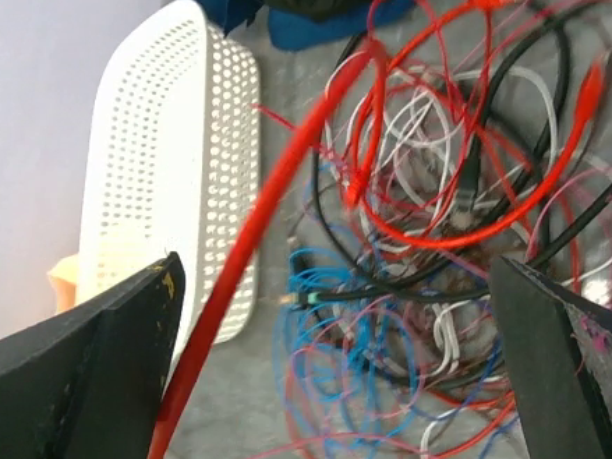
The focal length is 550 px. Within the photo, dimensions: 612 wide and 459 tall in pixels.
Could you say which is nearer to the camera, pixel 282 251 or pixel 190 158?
pixel 282 251

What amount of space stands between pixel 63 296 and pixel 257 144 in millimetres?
376

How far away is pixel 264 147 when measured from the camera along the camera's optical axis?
542mm

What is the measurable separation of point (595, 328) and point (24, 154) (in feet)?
2.566

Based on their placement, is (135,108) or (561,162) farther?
(135,108)

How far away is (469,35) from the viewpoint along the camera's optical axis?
37.6 centimetres

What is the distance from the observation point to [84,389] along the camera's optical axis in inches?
3.77

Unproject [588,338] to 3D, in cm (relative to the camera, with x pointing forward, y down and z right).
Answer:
(8.9, 1.8, 4.7)

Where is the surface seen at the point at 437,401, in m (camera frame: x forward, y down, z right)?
(0.362, 0.113, 0.087)

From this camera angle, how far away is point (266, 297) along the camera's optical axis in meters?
0.511

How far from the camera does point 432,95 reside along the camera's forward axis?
38.2 centimetres

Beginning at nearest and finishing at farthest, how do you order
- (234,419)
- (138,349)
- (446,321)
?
1. (138,349)
2. (446,321)
3. (234,419)

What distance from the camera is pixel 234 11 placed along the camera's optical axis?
47.8cm

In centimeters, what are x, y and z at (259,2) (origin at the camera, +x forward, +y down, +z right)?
(50.0, -21.2, -4.3)

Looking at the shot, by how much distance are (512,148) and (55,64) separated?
0.657m

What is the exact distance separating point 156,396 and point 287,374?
35.8 centimetres

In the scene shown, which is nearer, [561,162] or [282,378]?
[561,162]

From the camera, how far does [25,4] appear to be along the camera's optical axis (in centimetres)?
72.3

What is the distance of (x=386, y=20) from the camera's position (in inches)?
16.28

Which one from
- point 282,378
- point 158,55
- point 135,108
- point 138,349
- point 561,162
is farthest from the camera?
point 135,108

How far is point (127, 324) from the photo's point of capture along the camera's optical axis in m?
0.114

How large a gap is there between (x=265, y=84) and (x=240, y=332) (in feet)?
0.815

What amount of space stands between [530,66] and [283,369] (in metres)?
0.315
